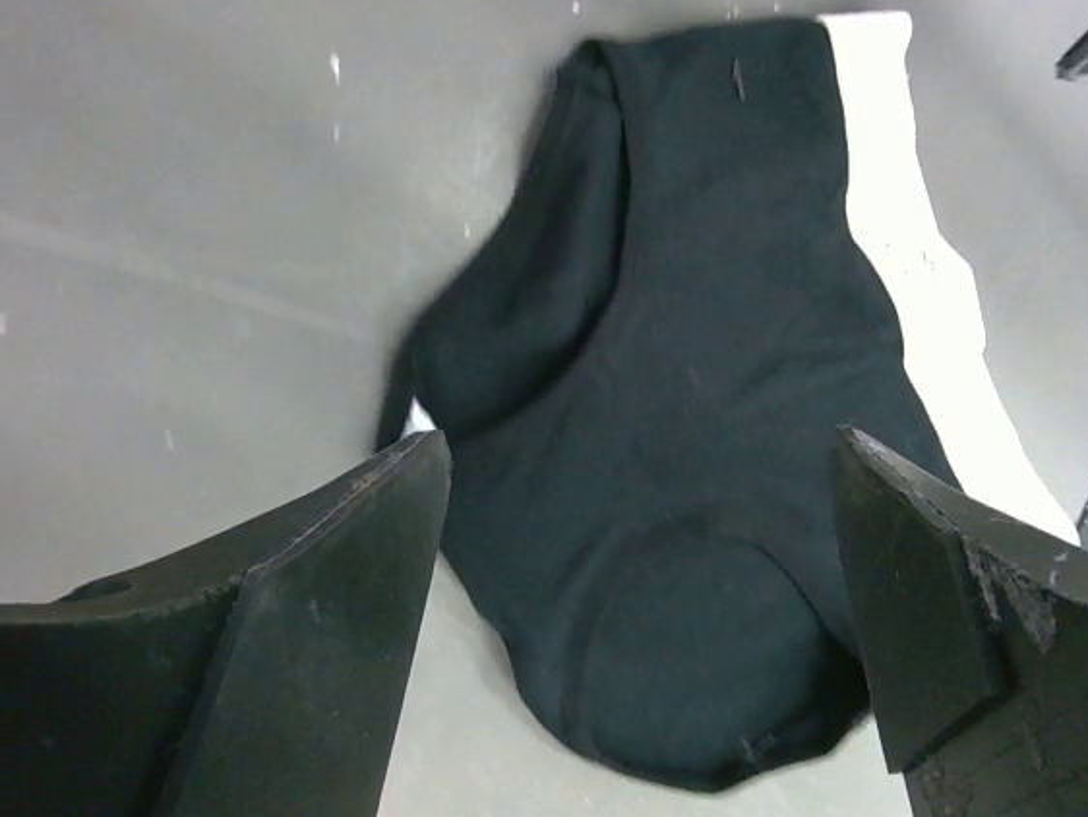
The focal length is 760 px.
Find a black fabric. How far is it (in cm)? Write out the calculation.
Location: (643, 366)
Opposite edges: (569, 58), (769, 766)
Size in pixels = √((769 − 569)² + (766 − 58)²) = 736 px
Physical size ≈ 26.8 cm
Depth = focal length × physical size / size in pixels = 760 × 26.8 / 736 = 27.7 cm
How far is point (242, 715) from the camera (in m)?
0.074
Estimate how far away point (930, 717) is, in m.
0.097
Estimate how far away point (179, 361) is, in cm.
21.1
